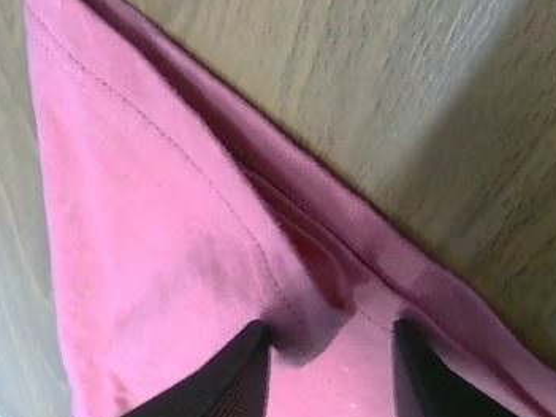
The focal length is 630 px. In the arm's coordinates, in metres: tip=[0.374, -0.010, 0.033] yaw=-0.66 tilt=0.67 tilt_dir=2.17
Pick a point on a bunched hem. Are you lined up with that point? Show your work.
Bunched hem: pixel (304, 321)
Going straight down, the gripper lands at: (335, 331)
Error right in the image ≈ -0.007 m
Error up in the image ≈ 0.001 m
Image right, in the arm's axes = (cos(yaw), sin(yaw)) = (cos(-0.66), sin(-0.66)) = (0.790, -0.613)
Image up, in the arm's axes = (-sin(yaw), cos(yaw)) = (0.613, 0.790)
Move = error right × image right + error up × image up = -0.007 × (0.790, -0.613) + 0.001 × (0.613, 0.790) = (-0.005, 0.005) m
Goal = tip + move = (0.374, -0.010) + (-0.005, 0.005) = (0.369, -0.005) m
Distance to move = √((-0.005)² + 0.005²) = 0.007 m
Lined up (within 0.02 m)? 0.007 < 0.02, so yes
